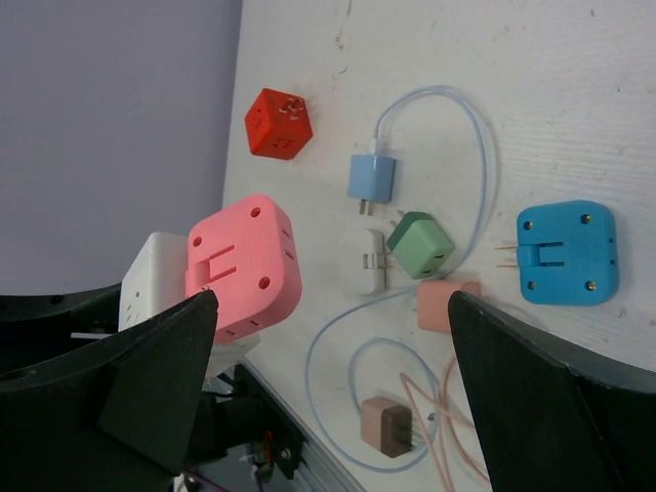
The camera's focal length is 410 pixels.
**Question:** With one ping from a sonar on the camera, would it pick up the echo off the orange block at [279, 130] before the one off the pink plug at [242, 248]?
**Answer:** no

**Question:** Viewed from the camera, which direction does the orange block at [279, 130] move if it trades places with the blue plug at [568, 238]: right or left?
**Answer:** right

**Question:** Which way must the camera pan, left or right, for the blue plug at [568, 238] to arrive at the middle of the frame?
**Answer:** right

**Question:** From the wrist camera's view, if the gripper slides left, is it moving toward or away from the orange block at [279, 130]?
**Answer:** toward

**Question:** If a portrait-mode effect kept the foreground crisp and blurred the background, which of the pink plug at [242, 248] or the orange block at [279, 130] would end up sharper?
**Answer:** the pink plug

